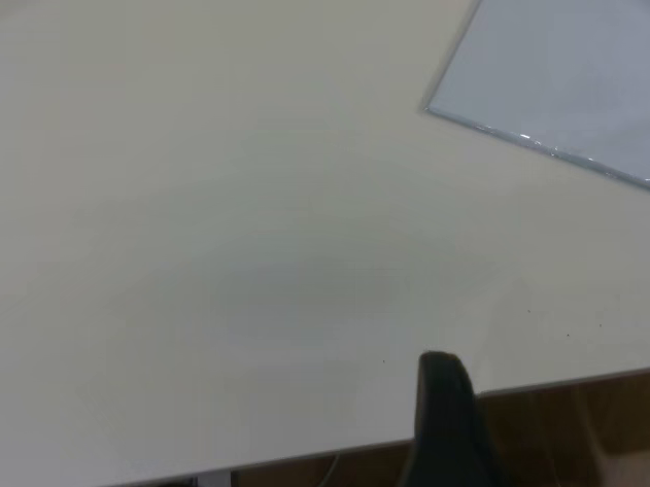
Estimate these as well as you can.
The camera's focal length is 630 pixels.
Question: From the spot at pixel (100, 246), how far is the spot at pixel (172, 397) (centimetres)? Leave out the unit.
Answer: 14.4

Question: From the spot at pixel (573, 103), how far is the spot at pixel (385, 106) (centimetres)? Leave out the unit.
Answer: 16.4

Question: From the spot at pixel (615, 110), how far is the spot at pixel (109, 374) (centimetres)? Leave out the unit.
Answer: 47.3

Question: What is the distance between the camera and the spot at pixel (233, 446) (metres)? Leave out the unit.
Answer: 0.449

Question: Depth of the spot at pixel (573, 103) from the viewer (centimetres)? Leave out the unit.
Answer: 56.1

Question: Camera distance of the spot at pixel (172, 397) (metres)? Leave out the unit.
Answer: 0.465

